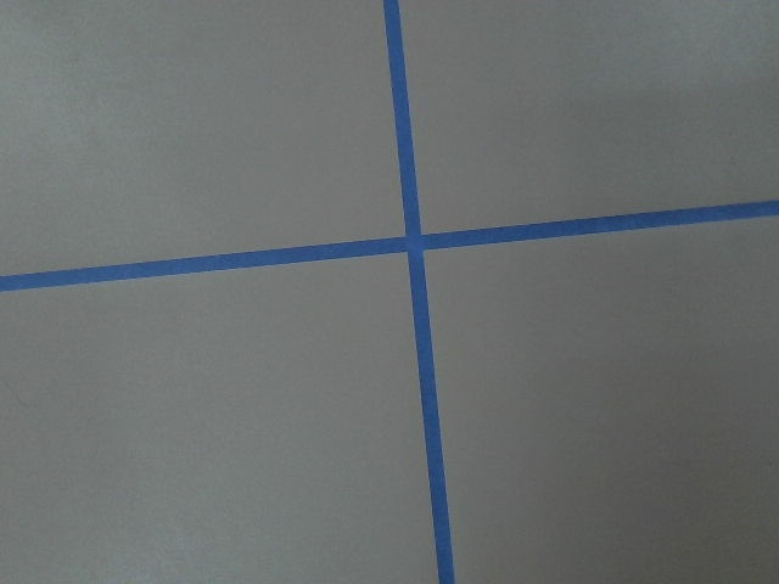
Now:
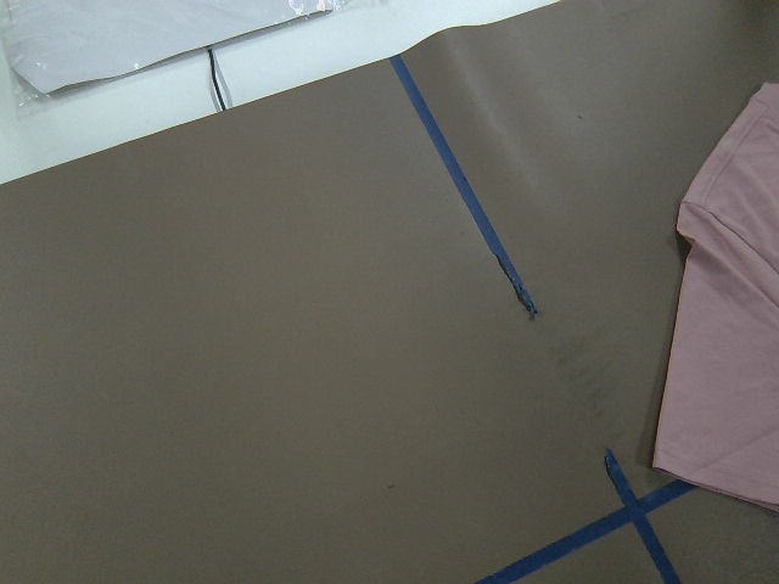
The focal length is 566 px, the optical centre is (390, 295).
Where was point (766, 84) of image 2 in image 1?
out of view
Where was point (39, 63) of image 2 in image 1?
out of view
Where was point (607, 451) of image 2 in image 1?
out of view
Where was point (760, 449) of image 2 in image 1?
out of view
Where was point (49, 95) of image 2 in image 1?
out of view
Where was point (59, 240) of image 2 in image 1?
out of view
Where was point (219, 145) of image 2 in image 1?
out of view
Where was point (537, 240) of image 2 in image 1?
out of view
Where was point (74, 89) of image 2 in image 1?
out of view
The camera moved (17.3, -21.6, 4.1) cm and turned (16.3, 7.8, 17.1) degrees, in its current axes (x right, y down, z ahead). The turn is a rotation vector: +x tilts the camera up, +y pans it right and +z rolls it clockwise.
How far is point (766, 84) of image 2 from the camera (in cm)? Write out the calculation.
Match in image 1: out of view, so can't triangulate
Estimated depth ≈ 49.8 cm
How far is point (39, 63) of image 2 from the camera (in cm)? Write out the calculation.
Match in image 1: out of view, so can't triangulate
Estimated depth ≈ 58.8 cm
